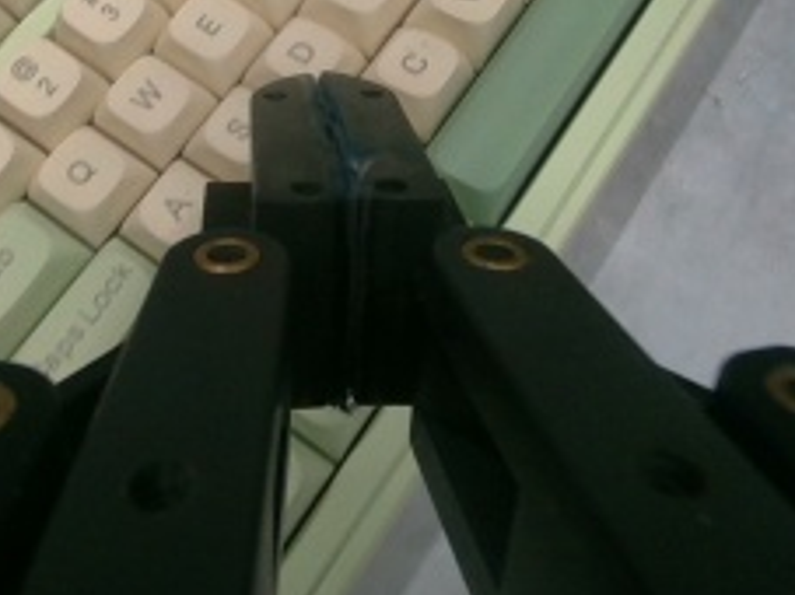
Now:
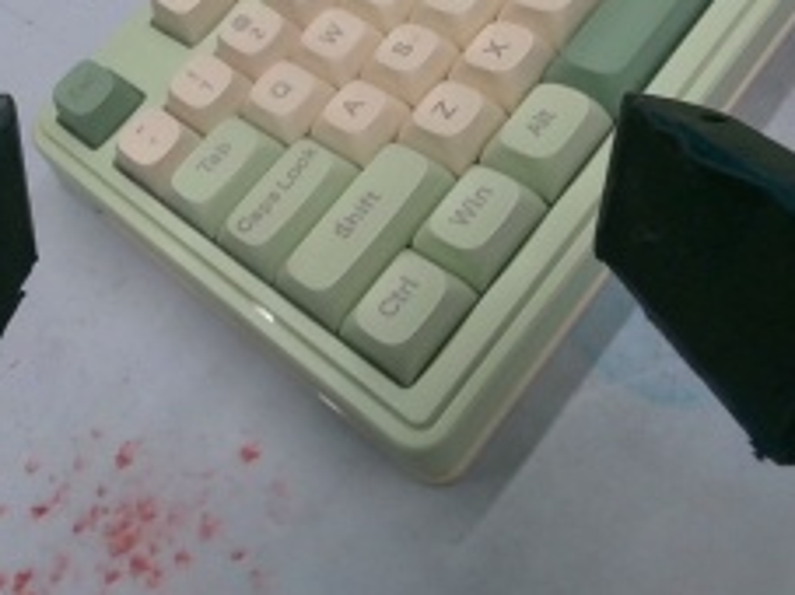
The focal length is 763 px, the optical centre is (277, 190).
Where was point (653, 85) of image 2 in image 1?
[523, 202]
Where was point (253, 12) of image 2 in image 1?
[40, 53]
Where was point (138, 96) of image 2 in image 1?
out of view
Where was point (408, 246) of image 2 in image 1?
hidden
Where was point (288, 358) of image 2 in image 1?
hidden
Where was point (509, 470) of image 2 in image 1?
out of view
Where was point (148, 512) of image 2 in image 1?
out of view
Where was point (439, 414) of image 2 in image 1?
out of view
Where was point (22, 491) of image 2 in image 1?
out of view
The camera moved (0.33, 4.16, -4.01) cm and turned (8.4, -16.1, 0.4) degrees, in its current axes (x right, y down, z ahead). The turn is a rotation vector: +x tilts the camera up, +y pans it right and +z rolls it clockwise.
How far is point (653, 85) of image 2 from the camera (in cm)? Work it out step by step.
In image 1: (523, 202)
Lens distortion: small
Corrected for the turn = (523, 202) rotated by (-8.4, 16.1, -0.4) degrees = (798, 323)
Disparity in y = 323 - 85 = 238 px
Pixels from centre = 323 - 190 = 133 px
Depth = (focal length × move down - pixels from centre × move ahead) / disparity = (763 × 4.16 - 133 × (-4.01)) / 238 = (3174.08 - (-533.33)) / 238 = 3707.41 / 238 = 15.6 cm
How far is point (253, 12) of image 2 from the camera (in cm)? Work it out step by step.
In image 1: (40, 53)
Lens distortion: small
Corrected for the turn = (40, 53) rotated by (-8.4, 16.1, -0.4) degrees = (263, 171)
Disparity in y = 171 - 12 = 159 px
Pixels from centre = 171 - 190 = -19 px
Depth = (focal length × move down - pixels from centre × move ahead) / disparity = (763 × 4.16 - (-19) × (-4.01)) / 159 = (3174.08 - 76.19) / 159 = 3097.89 / 159 = 19.5 cm
